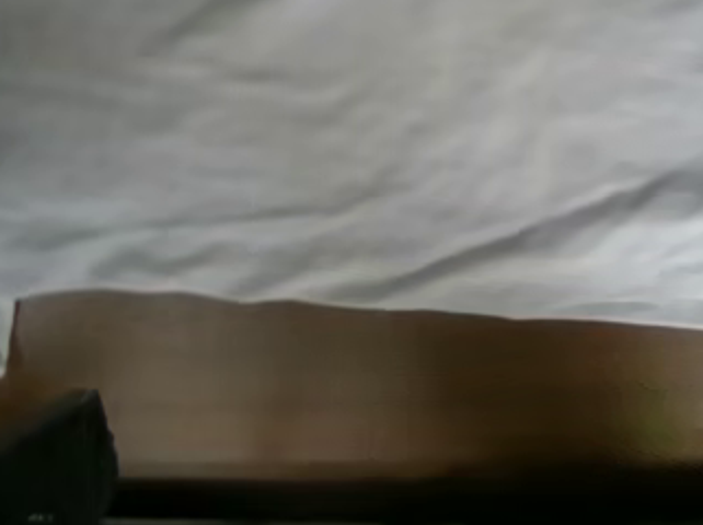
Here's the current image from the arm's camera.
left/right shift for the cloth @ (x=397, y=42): Left 1.9 cm
